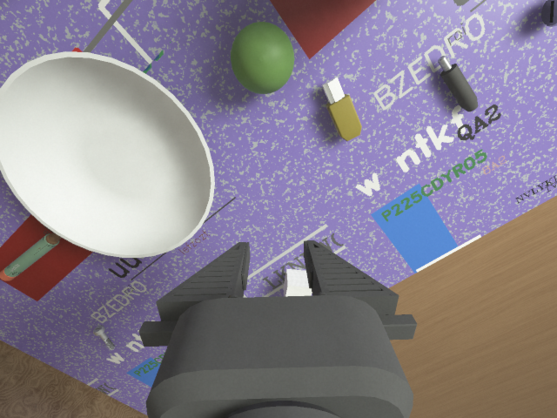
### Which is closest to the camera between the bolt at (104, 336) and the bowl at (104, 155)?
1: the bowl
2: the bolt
1

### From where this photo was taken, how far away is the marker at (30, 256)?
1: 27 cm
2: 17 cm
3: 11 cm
1

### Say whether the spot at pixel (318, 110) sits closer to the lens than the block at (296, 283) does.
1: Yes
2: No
1

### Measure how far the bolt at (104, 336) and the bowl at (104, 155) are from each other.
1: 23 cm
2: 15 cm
1

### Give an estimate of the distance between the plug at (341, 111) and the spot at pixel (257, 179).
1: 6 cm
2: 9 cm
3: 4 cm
2

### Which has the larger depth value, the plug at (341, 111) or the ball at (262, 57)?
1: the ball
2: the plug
2

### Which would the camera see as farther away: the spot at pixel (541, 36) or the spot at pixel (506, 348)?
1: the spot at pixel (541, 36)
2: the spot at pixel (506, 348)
2

